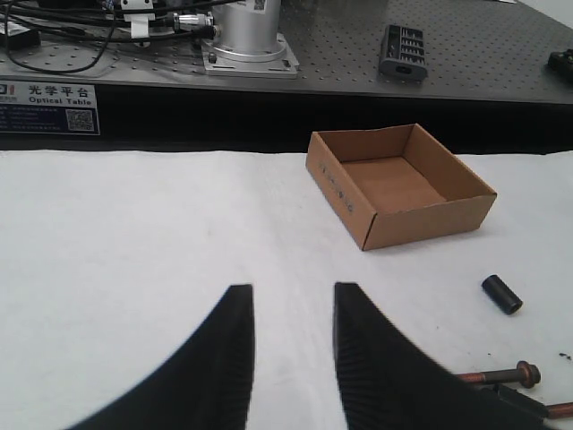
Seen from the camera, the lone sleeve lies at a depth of 0.405 m.
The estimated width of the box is 0.172 m.
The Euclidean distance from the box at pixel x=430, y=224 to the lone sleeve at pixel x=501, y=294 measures 0.090 m.
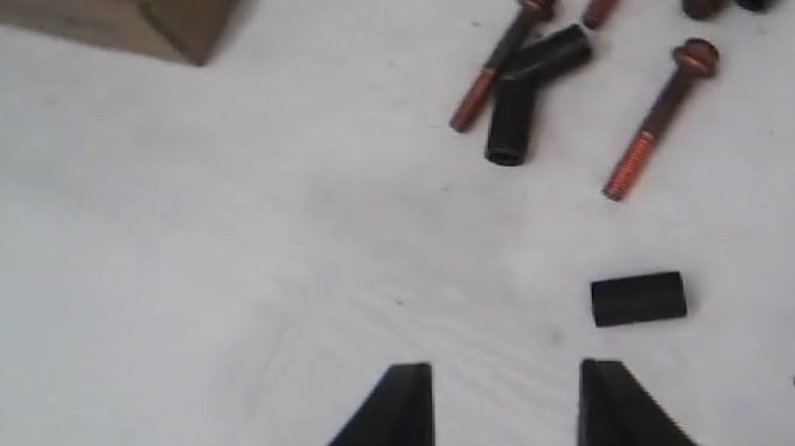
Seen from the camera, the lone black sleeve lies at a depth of 0.294 m.
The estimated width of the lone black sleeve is 0.018 m.
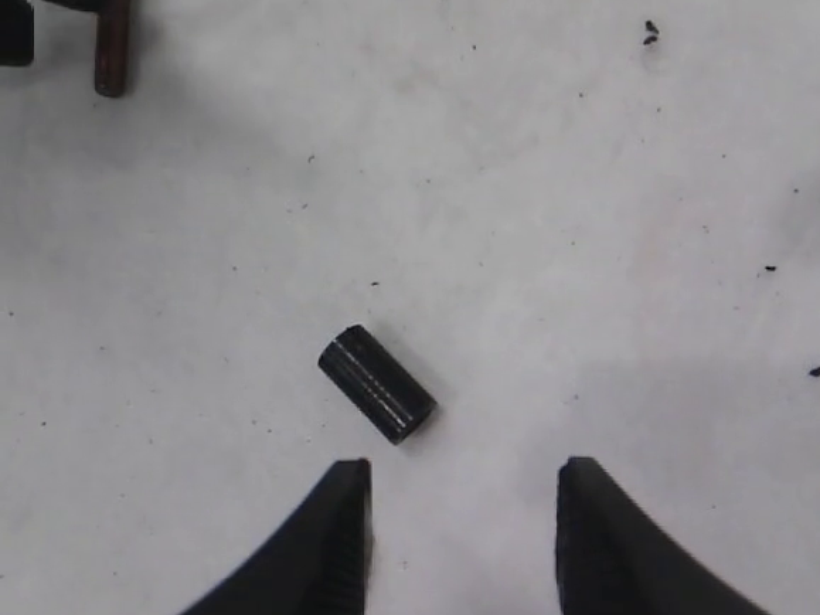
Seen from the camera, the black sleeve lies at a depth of 0.199 m.
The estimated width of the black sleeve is 0.017 m.
